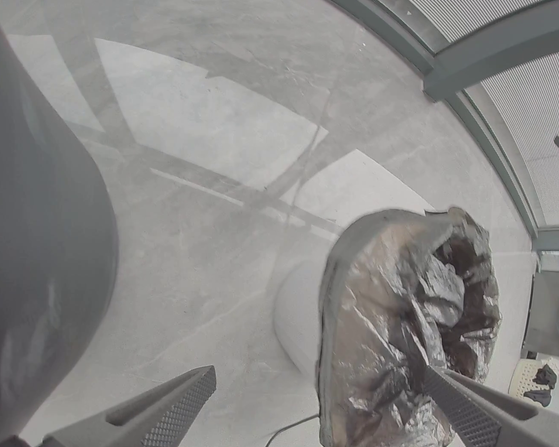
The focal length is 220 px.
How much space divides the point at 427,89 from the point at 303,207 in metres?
0.588

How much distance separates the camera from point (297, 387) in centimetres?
32.4

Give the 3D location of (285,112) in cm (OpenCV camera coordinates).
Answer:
(0.7, -19.7, 38.3)

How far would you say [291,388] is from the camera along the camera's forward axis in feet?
1.048

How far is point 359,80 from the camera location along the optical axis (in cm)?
45.8

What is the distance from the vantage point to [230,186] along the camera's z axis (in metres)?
0.337

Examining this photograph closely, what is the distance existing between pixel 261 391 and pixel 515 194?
1.426 metres

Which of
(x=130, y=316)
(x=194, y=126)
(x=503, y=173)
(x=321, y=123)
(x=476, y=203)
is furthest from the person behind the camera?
(x=503, y=173)

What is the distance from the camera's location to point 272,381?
312 mm

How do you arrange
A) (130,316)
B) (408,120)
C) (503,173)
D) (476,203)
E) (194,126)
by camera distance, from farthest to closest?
1. (503,173)
2. (476,203)
3. (408,120)
4. (194,126)
5. (130,316)

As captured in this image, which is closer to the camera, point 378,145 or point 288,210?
point 288,210

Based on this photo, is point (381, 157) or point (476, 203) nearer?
point (381, 157)

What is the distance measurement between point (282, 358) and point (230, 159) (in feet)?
1.075

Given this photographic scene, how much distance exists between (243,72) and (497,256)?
1.088 m

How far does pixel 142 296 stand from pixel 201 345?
109 millimetres

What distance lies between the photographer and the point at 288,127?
0.381 m

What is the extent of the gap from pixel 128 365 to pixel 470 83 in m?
0.997

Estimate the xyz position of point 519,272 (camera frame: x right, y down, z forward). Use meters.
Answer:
(1.372, 0.228, 0.798)

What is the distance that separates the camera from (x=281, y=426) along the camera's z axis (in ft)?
0.984

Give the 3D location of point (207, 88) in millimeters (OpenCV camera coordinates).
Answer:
(-122, -221, 341)

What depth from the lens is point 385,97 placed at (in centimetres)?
48.3

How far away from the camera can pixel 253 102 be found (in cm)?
36.5
